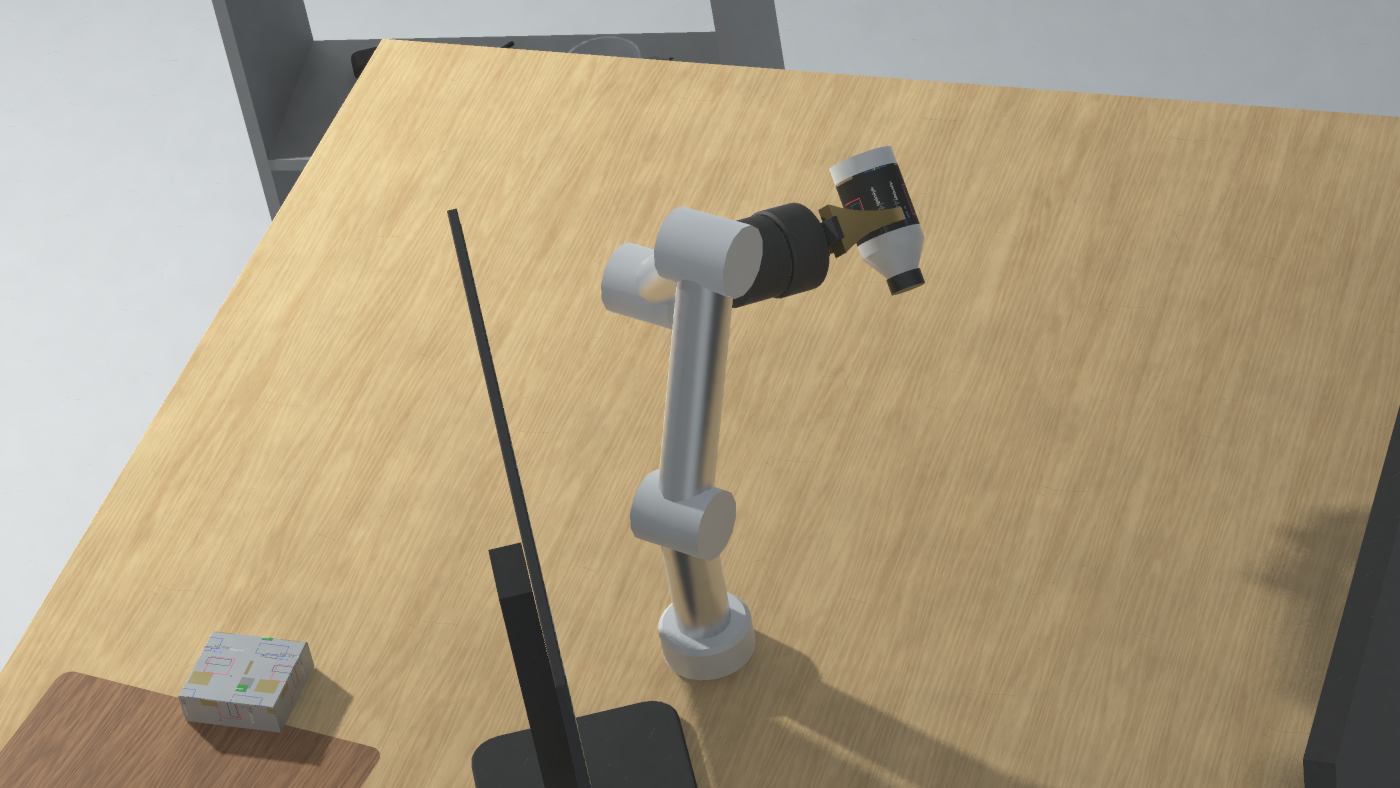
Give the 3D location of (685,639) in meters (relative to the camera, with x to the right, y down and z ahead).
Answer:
(-0.012, 0.197, 3.171)

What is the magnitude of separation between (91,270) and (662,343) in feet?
5.906

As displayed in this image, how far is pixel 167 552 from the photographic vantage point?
3392 mm

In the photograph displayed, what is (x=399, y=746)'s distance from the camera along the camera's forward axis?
10.418 feet

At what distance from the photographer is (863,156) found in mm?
3258

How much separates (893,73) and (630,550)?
2.005 meters

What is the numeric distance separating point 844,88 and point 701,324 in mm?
773

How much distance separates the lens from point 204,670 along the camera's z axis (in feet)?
10.600

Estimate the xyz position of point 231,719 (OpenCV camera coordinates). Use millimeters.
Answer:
(-382, 265, 3212)

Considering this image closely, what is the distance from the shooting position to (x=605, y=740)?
3.134 meters

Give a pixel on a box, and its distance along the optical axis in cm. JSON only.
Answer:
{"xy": [246, 681], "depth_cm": 321.4}

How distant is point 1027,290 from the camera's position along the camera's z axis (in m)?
3.493

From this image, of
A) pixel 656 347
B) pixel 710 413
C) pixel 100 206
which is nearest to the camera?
pixel 710 413

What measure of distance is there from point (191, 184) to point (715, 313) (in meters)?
2.330

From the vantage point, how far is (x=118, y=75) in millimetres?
5463

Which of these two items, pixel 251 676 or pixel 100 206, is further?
pixel 100 206

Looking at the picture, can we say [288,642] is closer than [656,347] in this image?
Yes

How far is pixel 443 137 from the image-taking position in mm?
3787
